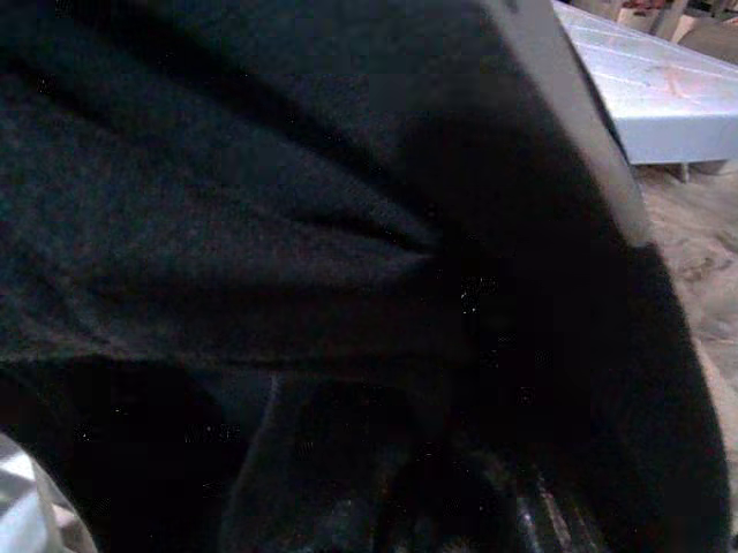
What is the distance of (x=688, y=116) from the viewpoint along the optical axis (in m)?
0.376

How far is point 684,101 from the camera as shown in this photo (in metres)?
0.394
